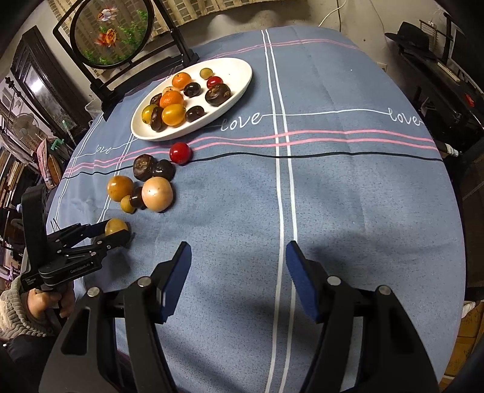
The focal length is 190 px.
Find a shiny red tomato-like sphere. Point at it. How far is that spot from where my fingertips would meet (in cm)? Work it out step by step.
Where the fingertips would meet: pixel (241, 248), depth ≈ 12.9 cm
Shiny red tomato-like sphere: pixel (180, 152), depth ≈ 23.9 cm
Ahead = object depth - fingertip depth = 23.9 - 12.9 = 11.0 cm
Right of the fingertips ≈ -8.2 cm
Down from the fingertips ≈ -9.8 cm
Straight-line distance = √(ahead² + right² + down²) = √(11.0² + (-8.2)² + (-9.8)²) = 16.9 cm
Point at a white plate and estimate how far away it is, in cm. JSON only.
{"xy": [236, 71], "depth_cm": 31.1}
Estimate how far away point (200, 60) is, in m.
0.424
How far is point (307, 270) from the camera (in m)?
0.084
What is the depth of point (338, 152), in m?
0.180
